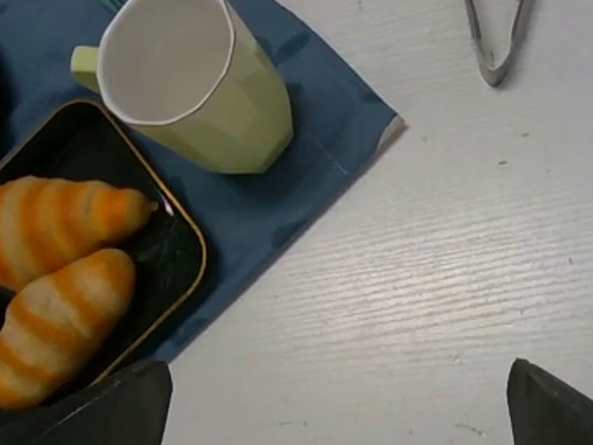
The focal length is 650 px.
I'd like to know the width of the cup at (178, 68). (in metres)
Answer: 0.076
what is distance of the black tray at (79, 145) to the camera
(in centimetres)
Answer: 47.5
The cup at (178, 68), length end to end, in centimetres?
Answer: 11.7
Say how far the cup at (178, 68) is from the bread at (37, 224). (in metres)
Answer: 0.147
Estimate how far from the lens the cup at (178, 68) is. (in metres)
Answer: 0.368
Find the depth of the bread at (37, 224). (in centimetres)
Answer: 42.1
